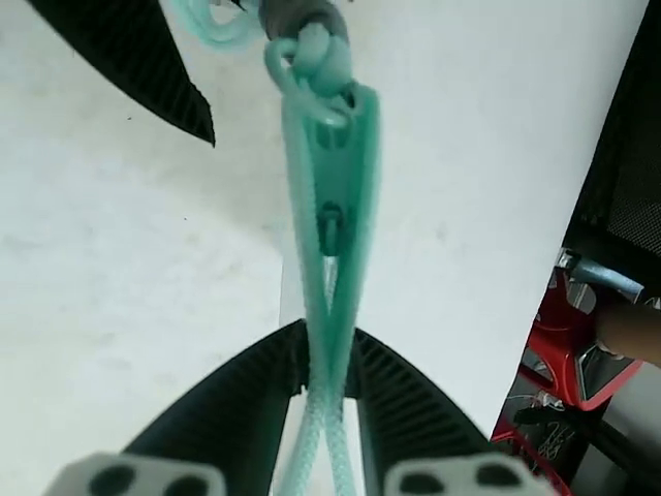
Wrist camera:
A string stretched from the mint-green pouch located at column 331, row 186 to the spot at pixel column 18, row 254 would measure two hundred sixteen millimetres.
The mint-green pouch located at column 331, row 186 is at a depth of one hundred twenty-five millimetres.
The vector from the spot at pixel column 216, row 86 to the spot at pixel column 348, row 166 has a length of one hundred sixty-nine millimetres.
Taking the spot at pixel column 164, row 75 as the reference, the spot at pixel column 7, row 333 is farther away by one hundred thirty-eight millimetres.
